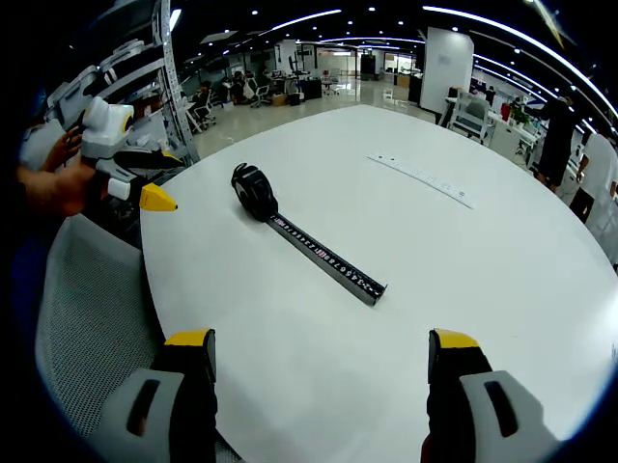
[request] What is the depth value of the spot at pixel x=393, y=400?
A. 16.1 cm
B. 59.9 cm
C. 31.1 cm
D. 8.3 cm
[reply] A
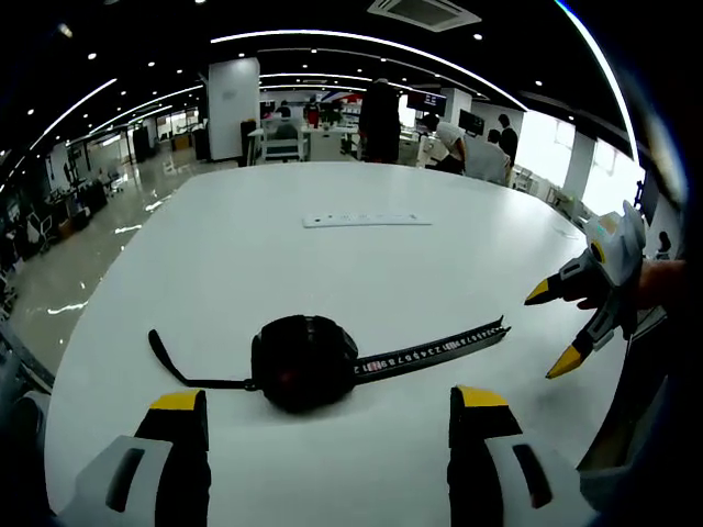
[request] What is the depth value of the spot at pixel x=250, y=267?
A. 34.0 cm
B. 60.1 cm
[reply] A
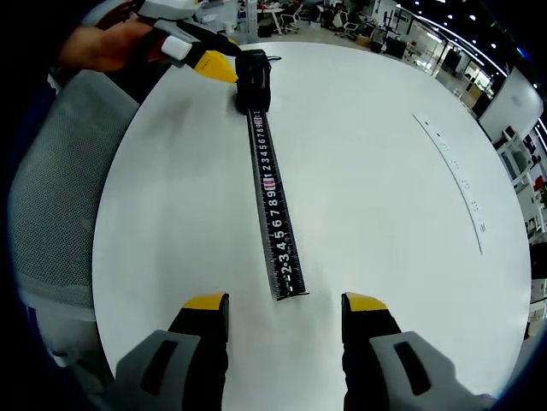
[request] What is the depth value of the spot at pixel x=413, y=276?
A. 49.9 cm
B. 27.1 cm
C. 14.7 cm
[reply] C
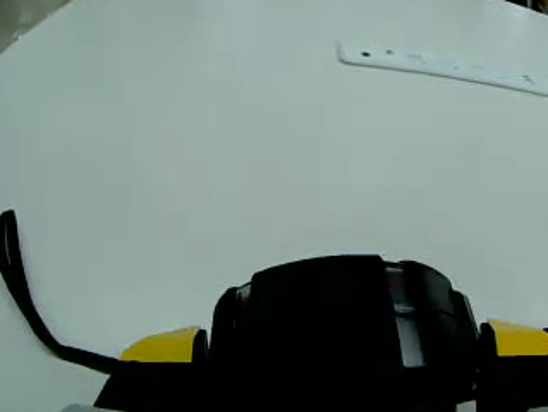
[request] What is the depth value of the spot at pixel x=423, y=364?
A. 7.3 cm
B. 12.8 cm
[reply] A
